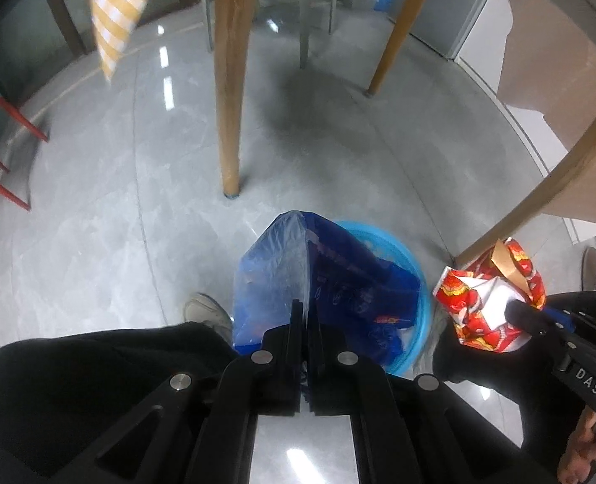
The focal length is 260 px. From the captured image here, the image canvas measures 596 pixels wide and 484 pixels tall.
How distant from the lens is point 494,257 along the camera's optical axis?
149 millimetres

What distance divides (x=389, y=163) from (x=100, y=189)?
37.09 inches

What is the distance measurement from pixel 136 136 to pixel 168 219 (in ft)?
1.279

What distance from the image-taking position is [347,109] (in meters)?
0.787

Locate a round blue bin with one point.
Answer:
(422, 309)

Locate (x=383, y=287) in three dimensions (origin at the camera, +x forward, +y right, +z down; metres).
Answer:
(0.169, 0.059, 0.031)

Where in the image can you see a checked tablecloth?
(118, 6)

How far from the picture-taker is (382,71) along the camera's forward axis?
2.205 ft

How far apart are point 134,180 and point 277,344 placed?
0.806m

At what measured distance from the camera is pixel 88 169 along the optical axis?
0.680 m

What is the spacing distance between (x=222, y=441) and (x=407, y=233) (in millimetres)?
698

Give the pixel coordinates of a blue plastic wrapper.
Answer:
(282, 271)

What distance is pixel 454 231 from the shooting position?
67.3 cm

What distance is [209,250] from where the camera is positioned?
0.621 metres

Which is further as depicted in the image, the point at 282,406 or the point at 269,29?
the point at 269,29

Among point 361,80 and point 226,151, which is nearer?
point 226,151

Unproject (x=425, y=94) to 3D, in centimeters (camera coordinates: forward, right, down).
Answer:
(85.5, 52.8, -62.0)

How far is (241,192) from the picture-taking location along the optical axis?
67.2cm

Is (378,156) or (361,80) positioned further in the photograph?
(361,80)

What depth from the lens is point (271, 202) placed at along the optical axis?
66.8 centimetres
